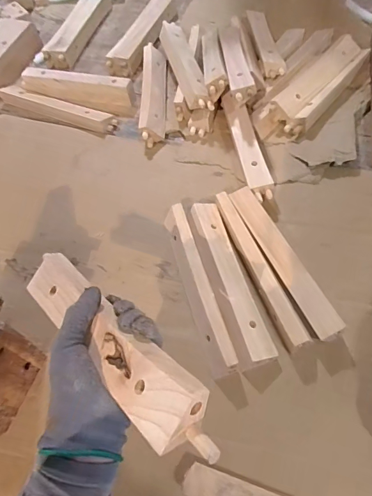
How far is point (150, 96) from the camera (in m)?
0.74
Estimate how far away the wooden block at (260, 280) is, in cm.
54.2
